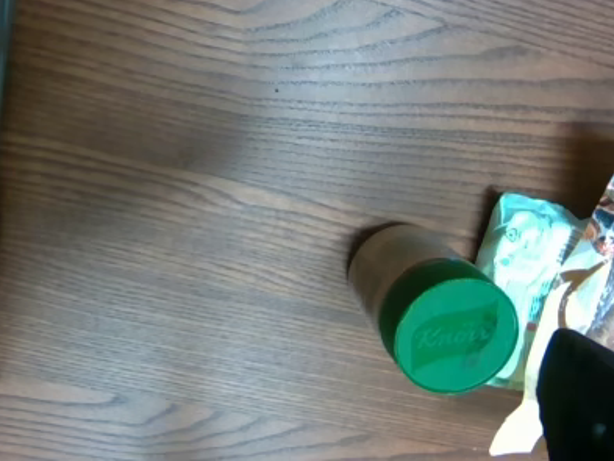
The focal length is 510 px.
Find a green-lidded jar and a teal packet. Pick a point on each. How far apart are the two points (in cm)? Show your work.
Green-lidded jar: at (439, 310), depth ~ 24.9 cm
Teal packet: at (533, 228), depth ~ 30.6 cm
Gap in the image plane ~ 8.6 cm
Depth gap = 30.6 - 24.9 = 5.7 cm
Distance = sqrt(gap in the image plane**2 + depth gap**2) = sqrt(8.6**2 + 5.7**2) = 10.3 cm
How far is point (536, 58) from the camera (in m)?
0.31
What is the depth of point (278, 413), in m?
0.36
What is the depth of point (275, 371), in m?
0.35
